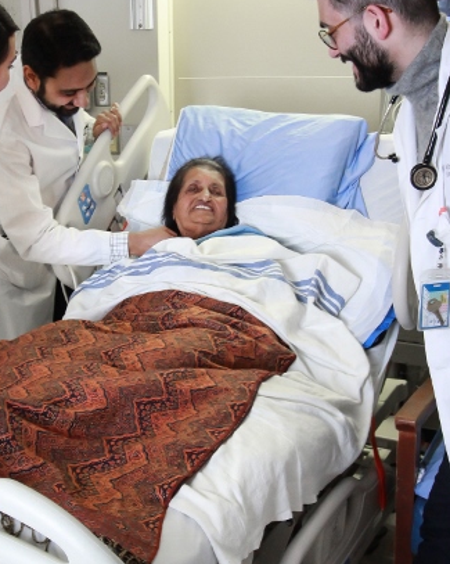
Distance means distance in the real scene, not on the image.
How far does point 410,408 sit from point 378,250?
0.58 m

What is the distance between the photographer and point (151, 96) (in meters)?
3.26

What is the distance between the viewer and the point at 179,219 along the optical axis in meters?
2.79

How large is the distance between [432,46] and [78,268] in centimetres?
160

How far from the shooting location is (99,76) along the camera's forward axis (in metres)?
3.69

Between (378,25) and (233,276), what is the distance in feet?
2.95

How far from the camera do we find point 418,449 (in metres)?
2.06

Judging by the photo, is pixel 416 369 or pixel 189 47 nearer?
pixel 416 369

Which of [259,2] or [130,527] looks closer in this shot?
[130,527]

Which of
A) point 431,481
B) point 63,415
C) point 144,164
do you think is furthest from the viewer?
point 144,164

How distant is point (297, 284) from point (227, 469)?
2.92 ft

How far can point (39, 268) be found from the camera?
2.94 meters

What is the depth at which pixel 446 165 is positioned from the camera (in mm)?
1639

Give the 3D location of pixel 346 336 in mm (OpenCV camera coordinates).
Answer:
(320, 143, 2263)

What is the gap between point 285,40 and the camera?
3486 millimetres

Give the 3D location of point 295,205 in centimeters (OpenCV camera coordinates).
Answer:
(22, -24, 269)

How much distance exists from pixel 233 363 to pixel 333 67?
1748 mm

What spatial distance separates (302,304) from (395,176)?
614 millimetres

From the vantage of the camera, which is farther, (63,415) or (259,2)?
(259,2)

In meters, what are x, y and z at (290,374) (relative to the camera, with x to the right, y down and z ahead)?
(0.16, 0.23, 2.09)

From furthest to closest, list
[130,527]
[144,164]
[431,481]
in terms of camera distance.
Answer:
[144,164], [431,481], [130,527]

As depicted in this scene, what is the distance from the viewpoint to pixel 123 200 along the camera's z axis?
119 inches

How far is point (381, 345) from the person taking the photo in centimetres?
236
